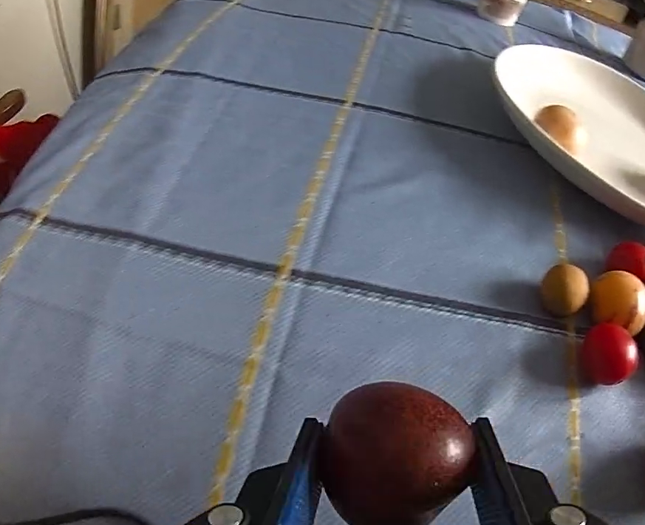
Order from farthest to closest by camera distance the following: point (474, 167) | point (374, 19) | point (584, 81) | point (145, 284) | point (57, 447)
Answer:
1. point (374, 19)
2. point (584, 81)
3. point (474, 167)
4. point (145, 284)
5. point (57, 447)

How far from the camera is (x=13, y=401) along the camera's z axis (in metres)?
0.174

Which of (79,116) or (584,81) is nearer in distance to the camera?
(79,116)

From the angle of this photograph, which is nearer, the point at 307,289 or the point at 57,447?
the point at 57,447

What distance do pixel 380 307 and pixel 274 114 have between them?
0.557ft

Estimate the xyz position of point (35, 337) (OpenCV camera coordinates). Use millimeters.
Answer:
(-146, 32, 194)

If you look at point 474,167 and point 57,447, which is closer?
point 57,447

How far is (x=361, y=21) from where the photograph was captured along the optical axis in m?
0.444

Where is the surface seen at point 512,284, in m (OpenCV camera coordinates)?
(0.105, 0.011, 0.238)

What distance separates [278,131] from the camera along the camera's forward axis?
0.989 ft

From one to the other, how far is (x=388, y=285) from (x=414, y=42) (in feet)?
1.013

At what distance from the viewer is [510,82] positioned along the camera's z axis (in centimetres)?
34.6

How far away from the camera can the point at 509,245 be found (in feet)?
0.836

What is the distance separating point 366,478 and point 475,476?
0.028 metres

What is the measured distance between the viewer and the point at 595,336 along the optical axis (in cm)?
19.6

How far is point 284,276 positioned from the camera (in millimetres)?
230

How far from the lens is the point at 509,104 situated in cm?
29.6

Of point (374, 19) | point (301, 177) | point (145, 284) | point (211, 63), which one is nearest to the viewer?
point (145, 284)

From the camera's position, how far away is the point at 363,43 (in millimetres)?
403

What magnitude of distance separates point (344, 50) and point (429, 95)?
0.097 metres

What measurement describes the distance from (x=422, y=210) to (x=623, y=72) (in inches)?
18.80

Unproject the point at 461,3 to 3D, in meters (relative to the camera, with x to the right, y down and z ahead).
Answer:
(0.174, -0.366, 0.537)

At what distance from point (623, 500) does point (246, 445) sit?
0.181 m
